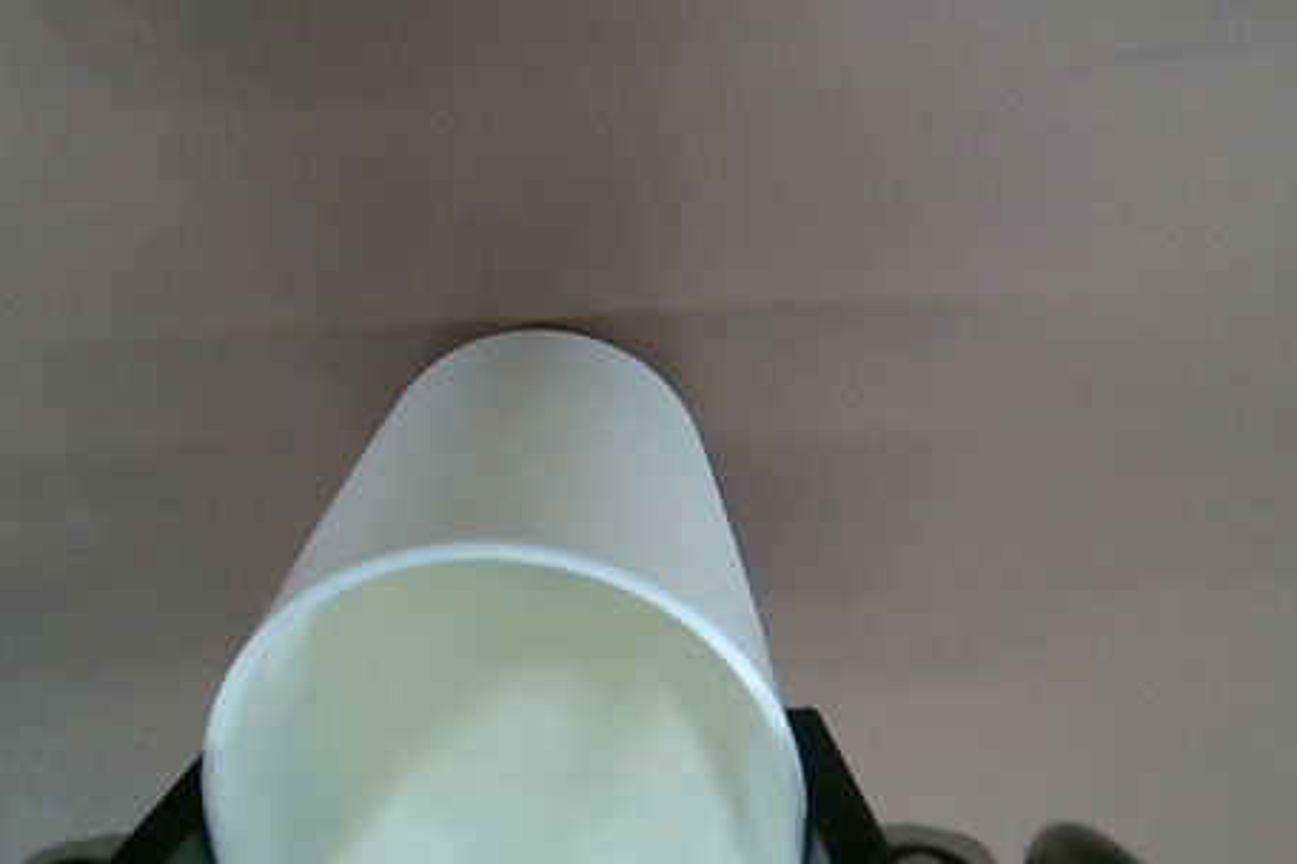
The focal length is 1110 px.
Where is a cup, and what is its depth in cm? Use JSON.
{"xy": [505, 788], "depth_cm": 15.8}
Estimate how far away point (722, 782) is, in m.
0.148
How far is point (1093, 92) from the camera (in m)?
0.169
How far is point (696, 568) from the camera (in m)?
0.127
